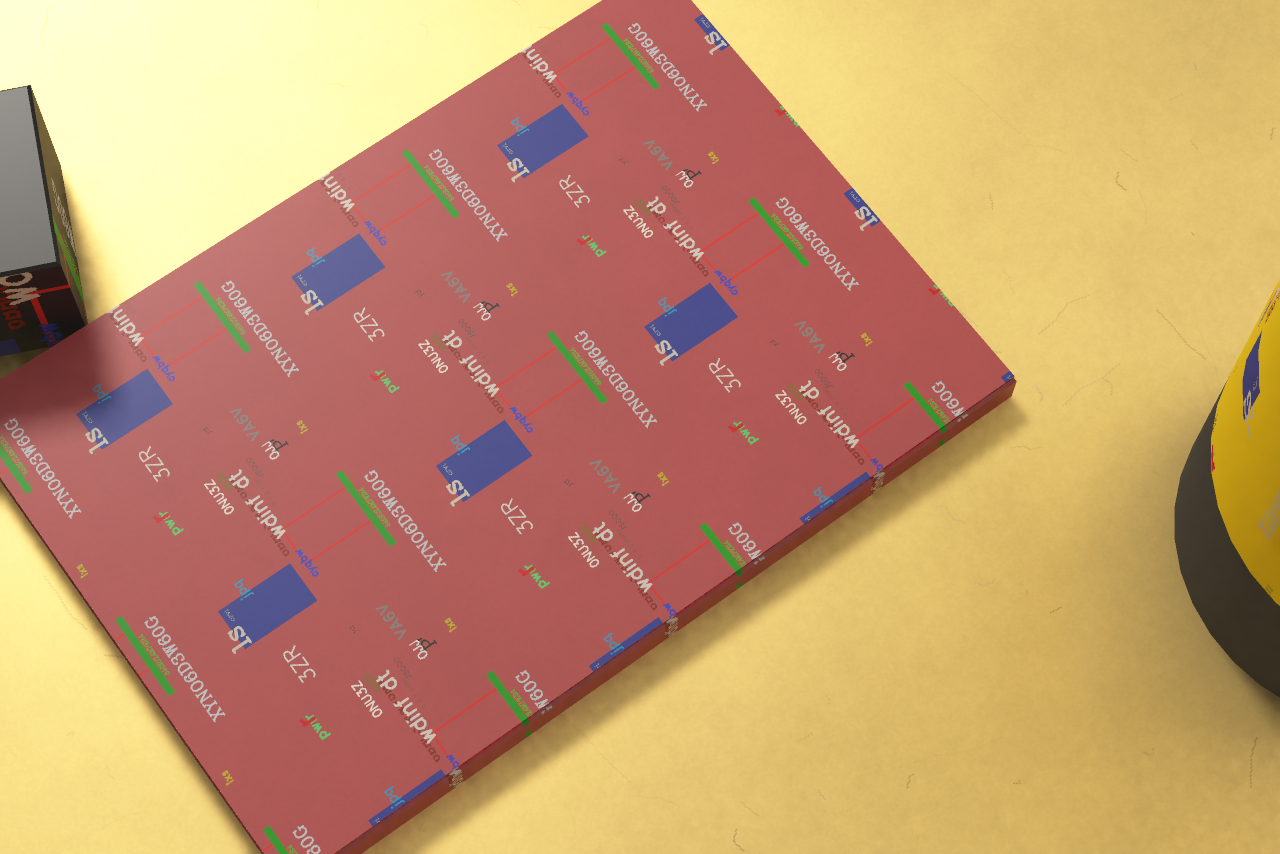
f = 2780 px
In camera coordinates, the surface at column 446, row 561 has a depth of 59.7cm.
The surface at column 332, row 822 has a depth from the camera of 57.4cm.
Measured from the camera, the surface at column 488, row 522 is 60.0cm away.
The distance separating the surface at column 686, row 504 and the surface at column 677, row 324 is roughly 4.3cm.
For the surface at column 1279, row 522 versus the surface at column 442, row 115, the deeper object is the surface at column 442, row 115.
